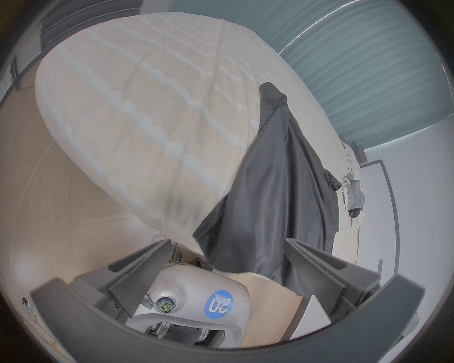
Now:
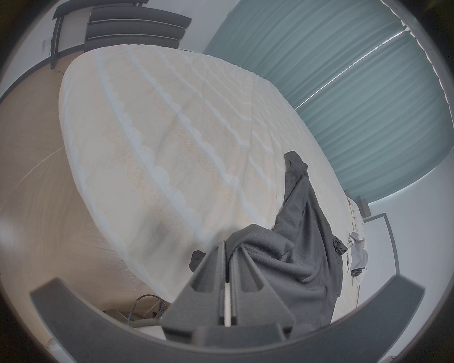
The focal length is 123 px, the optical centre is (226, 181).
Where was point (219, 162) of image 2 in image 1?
[182, 91]
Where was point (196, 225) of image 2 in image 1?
[163, 140]
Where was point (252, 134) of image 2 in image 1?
[219, 68]
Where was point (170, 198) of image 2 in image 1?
[137, 122]
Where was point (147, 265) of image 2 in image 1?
[124, 183]
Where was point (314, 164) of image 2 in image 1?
[298, 101]
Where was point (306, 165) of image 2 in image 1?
[284, 95]
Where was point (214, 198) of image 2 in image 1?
[178, 117]
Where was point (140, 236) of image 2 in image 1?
[115, 158]
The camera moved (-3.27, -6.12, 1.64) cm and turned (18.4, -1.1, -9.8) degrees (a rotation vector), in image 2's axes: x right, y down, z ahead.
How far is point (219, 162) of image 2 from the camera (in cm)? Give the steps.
Same point in image 1: (182, 91)
Lens distortion: too large to triangulate
Estimated depth ~ 16.8 cm
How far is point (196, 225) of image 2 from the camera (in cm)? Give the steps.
Same point in image 1: (163, 140)
Lens distortion: too large to triangulate
Estimated depth ~ 12.1 cm
